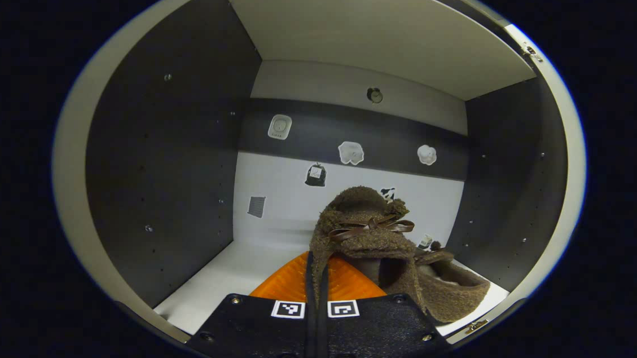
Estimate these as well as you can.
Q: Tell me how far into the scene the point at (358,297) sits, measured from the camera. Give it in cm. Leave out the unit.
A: 7.5
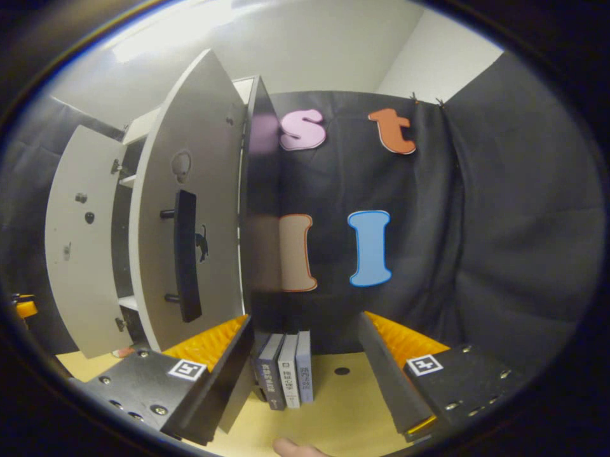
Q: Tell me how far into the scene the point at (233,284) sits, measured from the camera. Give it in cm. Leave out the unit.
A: 34.0
